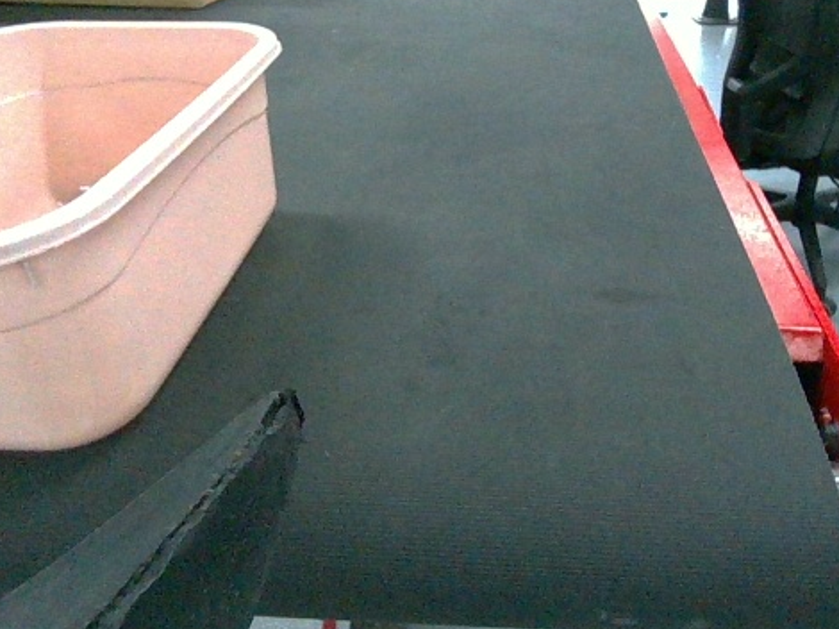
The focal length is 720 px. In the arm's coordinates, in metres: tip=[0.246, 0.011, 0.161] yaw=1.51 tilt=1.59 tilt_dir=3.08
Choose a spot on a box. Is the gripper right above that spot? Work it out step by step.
Box: pixel (99, 288)
Where the gripper would land: below the image
Error right in the image ≈ -0.207 m
Error up in the image ≈ 0.199 m
Image right, in the arm's axes = (cos(yaw), sin(yaw)) = (cos(1.51), sin(1.51)) = (0.061, 0.998)
Image up, in the arm's axes = (-sin(yaw), cos(yaw)) = (-0.998, 0.061)
Move = error right × image right + error up × image up = -0.207 × (0.061, 0.998) + 0.199 × (-0.998, 0.061) = (-0.211, -0.194) m
Target = tip + move = (0.246, 0.011) + (-0.211, -0.194) = (0.035, -0.183) m
Distance to move = √((-0.211)² + (-0.194)²) = 0.287 m
Lined up (within 0.02 m)? 0.287 ≥ 0.02, so no
